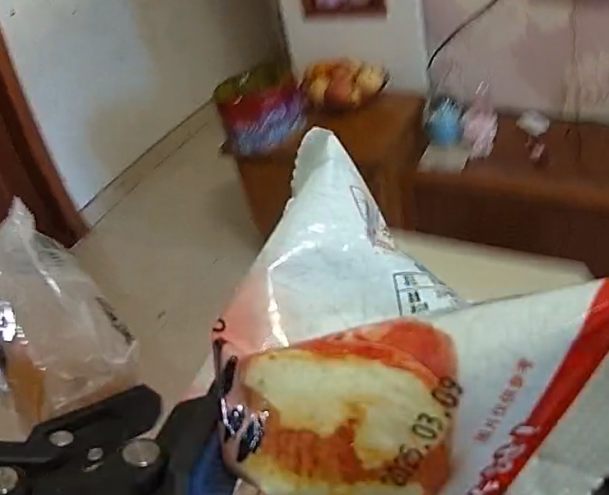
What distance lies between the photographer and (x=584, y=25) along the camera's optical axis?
116.1 centimetres

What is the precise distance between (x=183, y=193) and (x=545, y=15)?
166.0 cm

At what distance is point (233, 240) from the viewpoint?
1.889m

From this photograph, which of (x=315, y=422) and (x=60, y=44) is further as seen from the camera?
(x=60, y=44)

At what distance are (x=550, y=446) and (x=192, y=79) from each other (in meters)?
2.815

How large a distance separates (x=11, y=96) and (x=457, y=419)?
84.44 inches

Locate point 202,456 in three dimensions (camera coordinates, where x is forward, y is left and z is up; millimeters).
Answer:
(86, 20, -38)

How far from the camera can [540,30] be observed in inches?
48.91

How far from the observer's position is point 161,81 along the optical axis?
2.452 m

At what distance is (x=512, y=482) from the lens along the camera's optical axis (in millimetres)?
64

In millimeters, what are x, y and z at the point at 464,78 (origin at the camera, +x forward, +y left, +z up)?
(1470, -496, 534)

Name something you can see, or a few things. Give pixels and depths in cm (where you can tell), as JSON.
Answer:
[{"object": "red-and-white bread packet", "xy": [463, 422], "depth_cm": 6.7}, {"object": "white packet", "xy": [340, 249]}]

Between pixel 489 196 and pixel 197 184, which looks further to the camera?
pixel 197 184

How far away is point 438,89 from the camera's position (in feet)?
5.014

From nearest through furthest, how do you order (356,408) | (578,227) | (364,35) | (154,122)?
(356,408), (578,227), (364,35), (154,122)

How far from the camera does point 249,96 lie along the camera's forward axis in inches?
48.83

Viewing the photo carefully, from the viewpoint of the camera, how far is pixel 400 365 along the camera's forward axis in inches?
2.85

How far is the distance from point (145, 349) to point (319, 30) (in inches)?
45.53
